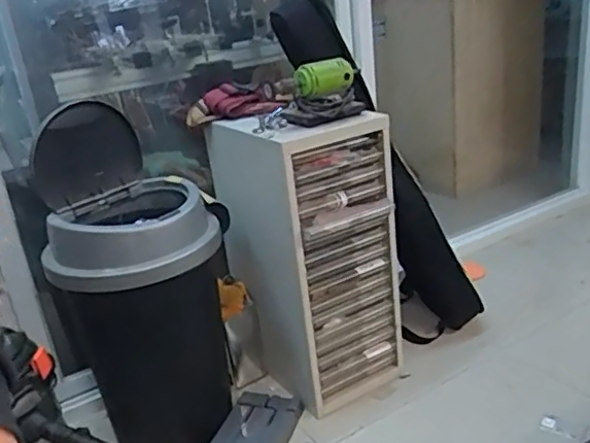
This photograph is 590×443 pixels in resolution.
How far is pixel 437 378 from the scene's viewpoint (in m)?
1.640

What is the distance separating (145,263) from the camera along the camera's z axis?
1.230 meters

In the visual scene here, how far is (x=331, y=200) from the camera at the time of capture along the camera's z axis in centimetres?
134.9

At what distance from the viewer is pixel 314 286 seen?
139.0cm

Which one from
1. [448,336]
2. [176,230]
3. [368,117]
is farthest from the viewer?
[448,336]

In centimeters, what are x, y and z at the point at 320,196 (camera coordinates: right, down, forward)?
(5.7, -5.6, 134.2)

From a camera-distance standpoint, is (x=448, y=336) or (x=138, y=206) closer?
(x=138, y=206)

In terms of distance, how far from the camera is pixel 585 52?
2.107m

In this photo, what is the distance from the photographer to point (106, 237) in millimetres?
1228

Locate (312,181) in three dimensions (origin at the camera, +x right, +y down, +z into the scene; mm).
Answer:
(39, -87, 1329)

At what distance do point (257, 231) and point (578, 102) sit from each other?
5.144 ft

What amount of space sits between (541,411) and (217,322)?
0.818 m

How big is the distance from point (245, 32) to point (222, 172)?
2.471ft

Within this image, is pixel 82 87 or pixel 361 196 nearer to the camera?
pixel 361 196

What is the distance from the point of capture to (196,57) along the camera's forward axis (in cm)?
177.1

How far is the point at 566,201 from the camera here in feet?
8.695

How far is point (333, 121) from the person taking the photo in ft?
4.476

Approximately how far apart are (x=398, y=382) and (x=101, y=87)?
1258mm

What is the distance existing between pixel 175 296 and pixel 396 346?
23.20 inches

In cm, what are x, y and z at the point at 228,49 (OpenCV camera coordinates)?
(-19.7, -50.6, 180.8)

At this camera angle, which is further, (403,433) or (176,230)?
(403,433)

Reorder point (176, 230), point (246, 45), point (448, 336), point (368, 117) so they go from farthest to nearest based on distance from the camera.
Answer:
point (246, 45)
point (448, 336)
point (368, 117)
point (176, 230)

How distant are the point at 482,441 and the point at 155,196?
98.6 cm
